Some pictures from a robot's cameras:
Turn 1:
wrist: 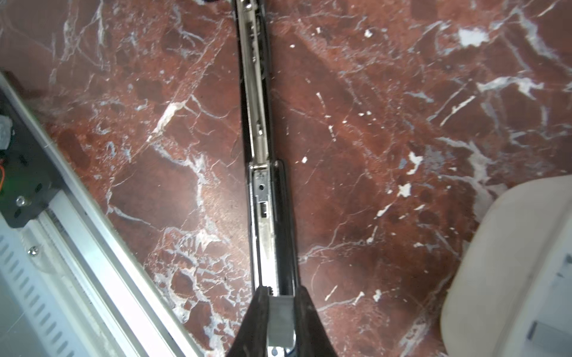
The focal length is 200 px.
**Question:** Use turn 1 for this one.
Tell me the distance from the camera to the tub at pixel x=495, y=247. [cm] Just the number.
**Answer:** 12.0

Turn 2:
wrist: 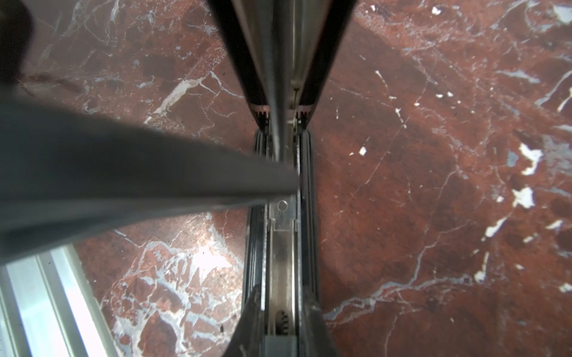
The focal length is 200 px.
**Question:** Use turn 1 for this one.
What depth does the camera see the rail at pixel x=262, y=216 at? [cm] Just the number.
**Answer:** 15.1

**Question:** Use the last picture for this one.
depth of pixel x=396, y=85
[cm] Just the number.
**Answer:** 13.3

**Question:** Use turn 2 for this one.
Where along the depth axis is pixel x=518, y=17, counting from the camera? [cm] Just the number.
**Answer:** 13.3

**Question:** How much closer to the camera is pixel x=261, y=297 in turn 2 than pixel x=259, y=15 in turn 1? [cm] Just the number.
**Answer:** 8.3

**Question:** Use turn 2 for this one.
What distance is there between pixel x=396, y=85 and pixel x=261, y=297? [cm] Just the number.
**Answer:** 14.2

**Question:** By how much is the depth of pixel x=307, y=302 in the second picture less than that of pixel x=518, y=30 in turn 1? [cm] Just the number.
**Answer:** 7.7

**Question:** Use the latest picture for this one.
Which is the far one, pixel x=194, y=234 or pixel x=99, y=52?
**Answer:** pixel x=99, y=52

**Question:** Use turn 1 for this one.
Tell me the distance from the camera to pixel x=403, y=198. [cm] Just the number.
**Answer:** 16.1

